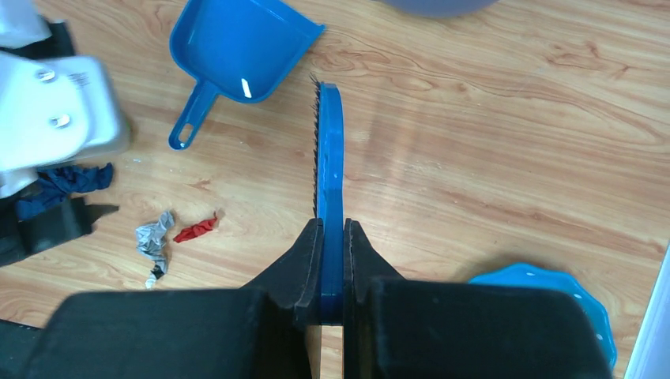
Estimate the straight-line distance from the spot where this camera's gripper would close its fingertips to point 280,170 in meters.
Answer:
0.221

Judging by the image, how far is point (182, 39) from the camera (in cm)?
34.1

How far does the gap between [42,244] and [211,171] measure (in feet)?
0.593

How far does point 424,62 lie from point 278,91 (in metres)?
0.155

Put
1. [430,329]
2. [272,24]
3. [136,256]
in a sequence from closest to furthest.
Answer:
[430,329]
[272,24]
[136,256]

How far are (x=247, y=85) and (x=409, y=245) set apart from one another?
241 mm

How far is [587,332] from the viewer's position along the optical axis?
3.1 cm

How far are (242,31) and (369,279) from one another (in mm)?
339

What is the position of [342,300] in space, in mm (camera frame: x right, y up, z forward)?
(3, -33, 100)

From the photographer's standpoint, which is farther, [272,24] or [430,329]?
[272,24]

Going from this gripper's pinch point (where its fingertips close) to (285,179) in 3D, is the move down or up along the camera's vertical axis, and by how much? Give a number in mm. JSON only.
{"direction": "up", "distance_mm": 26}

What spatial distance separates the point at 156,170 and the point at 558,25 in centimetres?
44.8

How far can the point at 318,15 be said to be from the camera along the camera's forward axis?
348mm

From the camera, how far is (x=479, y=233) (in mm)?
365

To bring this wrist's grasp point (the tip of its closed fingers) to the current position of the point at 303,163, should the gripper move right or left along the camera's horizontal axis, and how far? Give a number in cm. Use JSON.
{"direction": "left", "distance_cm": 2.4}

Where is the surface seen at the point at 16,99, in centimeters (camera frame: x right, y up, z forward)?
(-12.3, 3.4, 13.1)

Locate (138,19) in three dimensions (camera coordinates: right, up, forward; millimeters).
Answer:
(-201, 176, 350)

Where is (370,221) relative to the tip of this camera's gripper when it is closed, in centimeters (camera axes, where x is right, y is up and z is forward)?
(4.7, -1.8, 21.6)

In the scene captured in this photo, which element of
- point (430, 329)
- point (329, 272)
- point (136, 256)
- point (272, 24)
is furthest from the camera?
point (136, 256)

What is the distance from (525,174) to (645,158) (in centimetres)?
12.8

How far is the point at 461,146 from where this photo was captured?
35.8 cm

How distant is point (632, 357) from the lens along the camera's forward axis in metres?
0.373

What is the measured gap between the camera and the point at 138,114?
0.358 metres

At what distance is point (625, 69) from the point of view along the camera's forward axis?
0.349 metres

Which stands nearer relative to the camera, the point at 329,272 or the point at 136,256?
the point at 329,272

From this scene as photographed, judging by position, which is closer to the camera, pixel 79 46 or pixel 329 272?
pixel 329 272

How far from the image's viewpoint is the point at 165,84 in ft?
1.167
